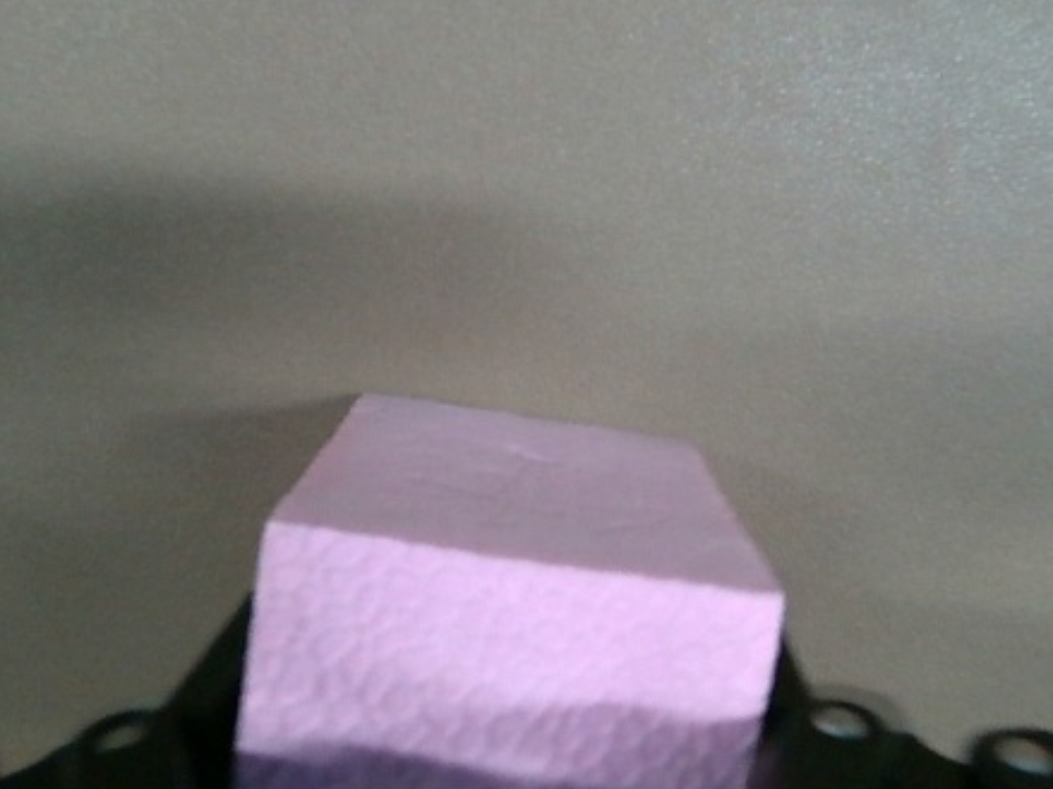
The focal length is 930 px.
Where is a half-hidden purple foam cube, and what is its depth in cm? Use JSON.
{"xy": [519, 627], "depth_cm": 10.0}
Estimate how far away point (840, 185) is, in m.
0.163
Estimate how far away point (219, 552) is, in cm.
16.7
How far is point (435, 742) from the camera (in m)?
0.100
